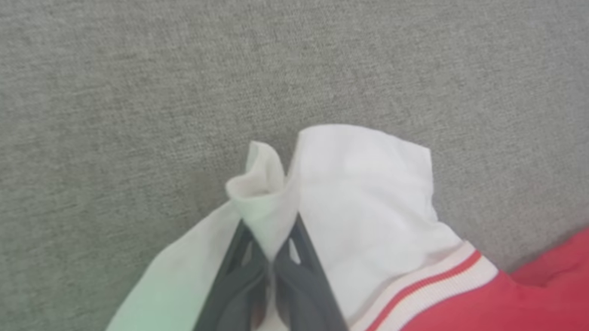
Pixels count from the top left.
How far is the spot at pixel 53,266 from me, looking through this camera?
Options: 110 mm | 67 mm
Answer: 110 mm
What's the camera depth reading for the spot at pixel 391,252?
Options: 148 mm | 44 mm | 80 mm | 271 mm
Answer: 148 mm
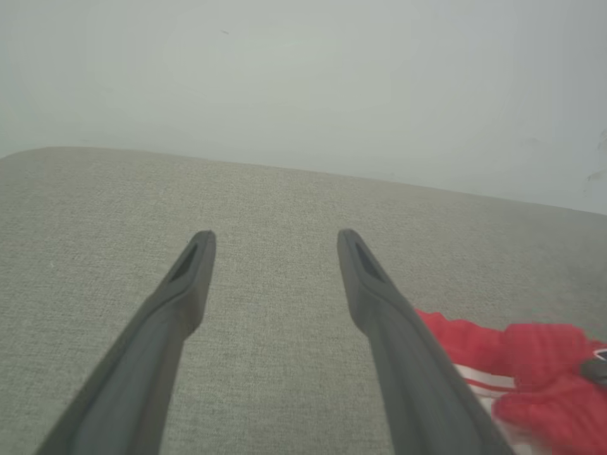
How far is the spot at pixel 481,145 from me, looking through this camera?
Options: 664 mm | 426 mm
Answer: 664 mm
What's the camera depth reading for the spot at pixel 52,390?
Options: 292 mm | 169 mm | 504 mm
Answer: 169 mm
